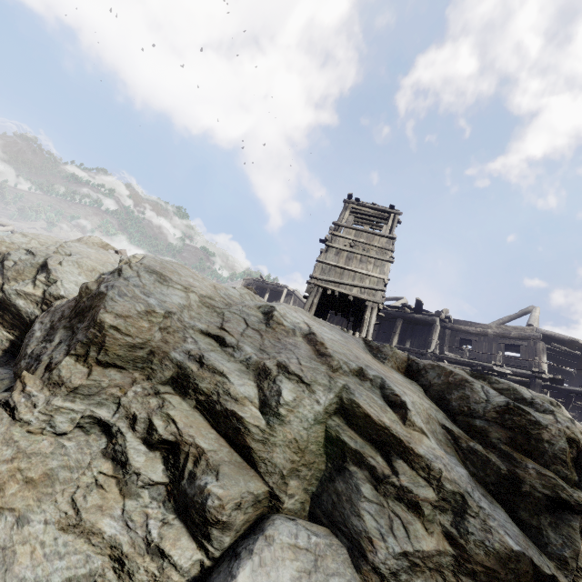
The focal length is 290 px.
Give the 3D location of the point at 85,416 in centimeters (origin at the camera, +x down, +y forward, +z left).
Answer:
(181, 421, 298)

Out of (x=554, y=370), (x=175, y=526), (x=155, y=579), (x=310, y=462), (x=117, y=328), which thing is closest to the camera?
(x=155, y=579)

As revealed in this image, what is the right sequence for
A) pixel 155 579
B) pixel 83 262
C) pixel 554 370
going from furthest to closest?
1. pixel 554 370
2. pixel 83 262
3. pixel 155 579

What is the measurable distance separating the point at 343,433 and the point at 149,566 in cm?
315

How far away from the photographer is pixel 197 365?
16.0 ft

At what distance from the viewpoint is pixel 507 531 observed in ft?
15.4

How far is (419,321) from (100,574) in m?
18.5

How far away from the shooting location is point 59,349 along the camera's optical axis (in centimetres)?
464

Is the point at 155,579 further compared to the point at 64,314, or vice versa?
the point at 64,314

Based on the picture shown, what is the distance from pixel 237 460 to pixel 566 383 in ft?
88.9

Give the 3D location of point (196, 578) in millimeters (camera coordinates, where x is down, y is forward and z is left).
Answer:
(3516, 3555, 1150)

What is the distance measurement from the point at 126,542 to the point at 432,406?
20.0 feet

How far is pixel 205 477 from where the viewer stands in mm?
3945

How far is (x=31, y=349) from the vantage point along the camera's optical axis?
5.26m

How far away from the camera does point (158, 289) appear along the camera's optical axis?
18.5 feet

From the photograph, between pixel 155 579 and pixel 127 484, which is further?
pixel 127 484

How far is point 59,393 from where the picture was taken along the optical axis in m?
4.05

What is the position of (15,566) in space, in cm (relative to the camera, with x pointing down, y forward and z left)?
(295, 311, 294)

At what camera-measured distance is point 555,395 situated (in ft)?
54.2

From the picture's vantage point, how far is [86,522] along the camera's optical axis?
3.53m

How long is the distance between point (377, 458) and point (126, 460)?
12.7ft

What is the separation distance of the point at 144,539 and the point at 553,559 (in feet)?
21.6

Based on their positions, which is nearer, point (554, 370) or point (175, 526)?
point (175, 526)
